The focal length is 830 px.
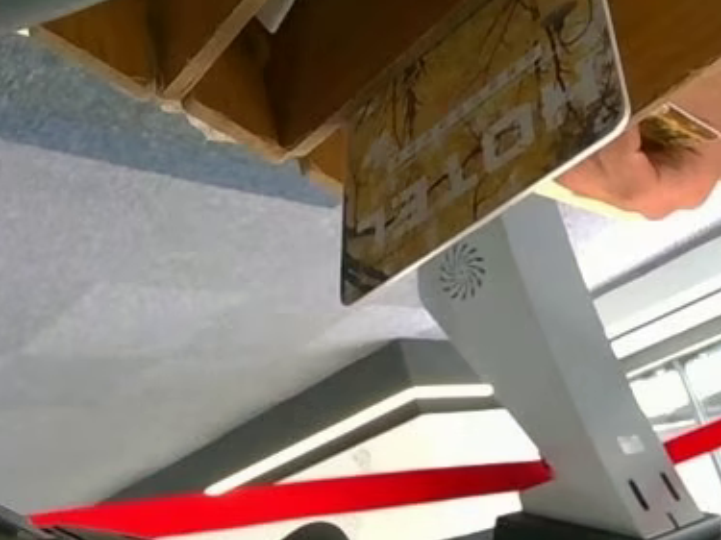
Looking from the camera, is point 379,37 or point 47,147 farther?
point 47,147

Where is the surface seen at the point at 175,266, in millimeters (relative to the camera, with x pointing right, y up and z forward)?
(-488, 6, 2275)

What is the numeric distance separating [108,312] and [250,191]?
2.279ft

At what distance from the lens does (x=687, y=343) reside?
3805mm

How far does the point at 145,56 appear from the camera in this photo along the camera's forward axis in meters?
0.15

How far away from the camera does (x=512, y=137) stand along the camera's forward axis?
0.12 meters

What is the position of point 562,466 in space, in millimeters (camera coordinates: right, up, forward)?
(299, -290, 1189)

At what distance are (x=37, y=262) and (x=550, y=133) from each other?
2141mm

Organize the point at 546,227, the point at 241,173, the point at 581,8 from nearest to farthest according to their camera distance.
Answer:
the point at 581,8
the point at 546,227
the point at 241,173

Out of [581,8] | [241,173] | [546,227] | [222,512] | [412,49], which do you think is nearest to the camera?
[581,8]

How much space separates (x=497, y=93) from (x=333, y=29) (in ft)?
0.15

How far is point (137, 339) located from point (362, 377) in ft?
3.20

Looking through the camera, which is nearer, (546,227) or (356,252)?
(356,252)

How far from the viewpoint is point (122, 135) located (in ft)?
5.58

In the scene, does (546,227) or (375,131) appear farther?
(546,227)

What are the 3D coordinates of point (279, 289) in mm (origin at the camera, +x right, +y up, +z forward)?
(-241, -63, 2574)

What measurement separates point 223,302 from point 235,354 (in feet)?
1.53

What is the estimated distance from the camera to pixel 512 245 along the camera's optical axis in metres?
1.31

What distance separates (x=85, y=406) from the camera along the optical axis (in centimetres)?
308.2

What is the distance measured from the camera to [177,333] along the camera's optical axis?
269.5 centimetres

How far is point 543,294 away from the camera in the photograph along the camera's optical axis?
130.1 centimetres

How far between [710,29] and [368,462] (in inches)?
127.58

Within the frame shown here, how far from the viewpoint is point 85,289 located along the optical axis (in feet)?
7.46
